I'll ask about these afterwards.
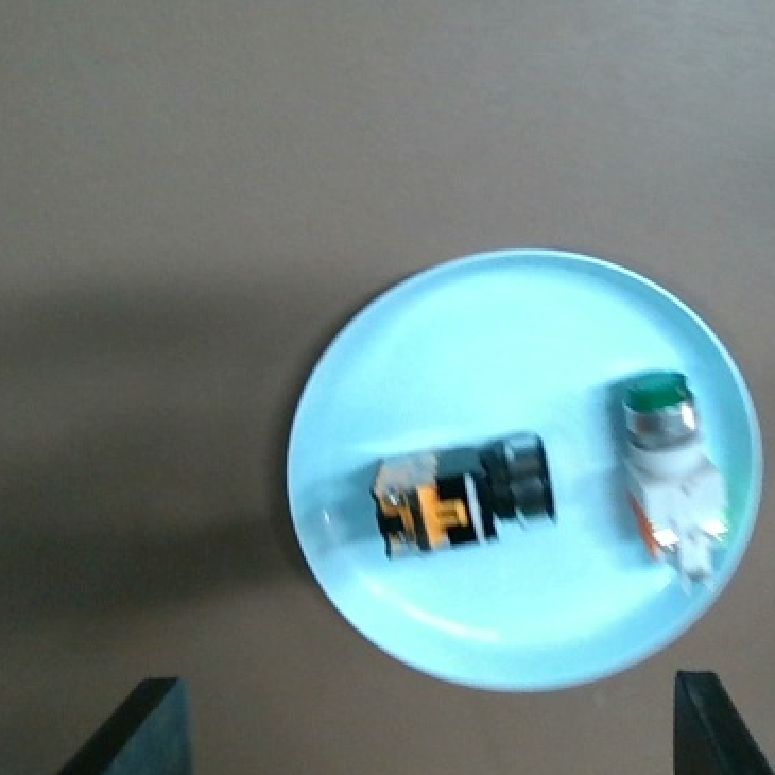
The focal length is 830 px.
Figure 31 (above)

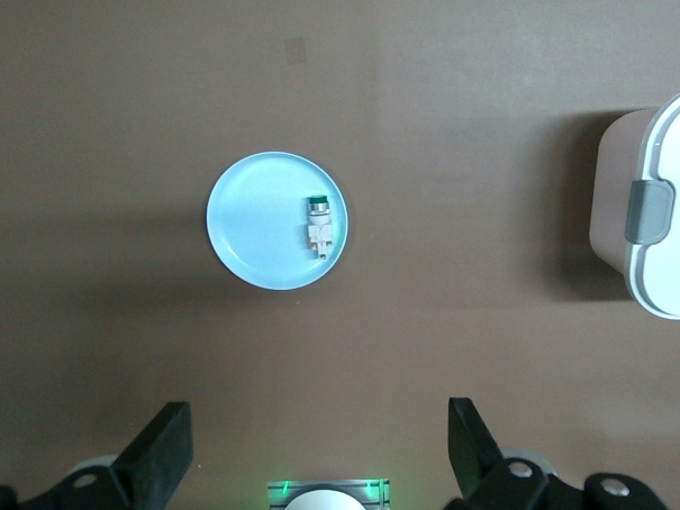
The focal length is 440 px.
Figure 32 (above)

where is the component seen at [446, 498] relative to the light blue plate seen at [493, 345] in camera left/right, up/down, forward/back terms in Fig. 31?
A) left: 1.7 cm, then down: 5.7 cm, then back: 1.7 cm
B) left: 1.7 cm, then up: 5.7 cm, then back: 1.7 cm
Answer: A
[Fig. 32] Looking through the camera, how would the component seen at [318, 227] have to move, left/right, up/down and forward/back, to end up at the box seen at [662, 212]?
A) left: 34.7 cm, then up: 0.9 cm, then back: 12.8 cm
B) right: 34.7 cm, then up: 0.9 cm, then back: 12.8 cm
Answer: B
